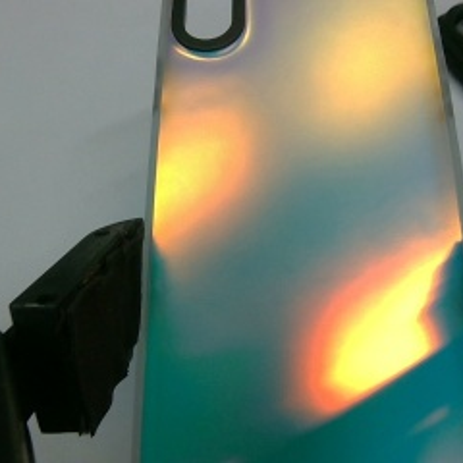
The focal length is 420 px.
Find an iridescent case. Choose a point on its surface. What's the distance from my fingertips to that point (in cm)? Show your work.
Where the fingertips would meet: pixel (303, 259), depth ≈ 11.4 cm
Iridescent case: pixel (311, 361), depth ≈ 7.7 cm
Forward = object depth − fingertip depth = 7.7 − 11.4 = -3.7 cm
Right of the fingertips ≈ -0.2 cm
Down from the fingertips ≈ 1.7 cm
Distance = √(forward² + right² + down²) = √((-3.7)² + (-0.2)² + 1.7²) = 4.1 cm
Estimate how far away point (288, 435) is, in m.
0.07
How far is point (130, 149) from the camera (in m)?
0.19
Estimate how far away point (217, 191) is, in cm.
8.6
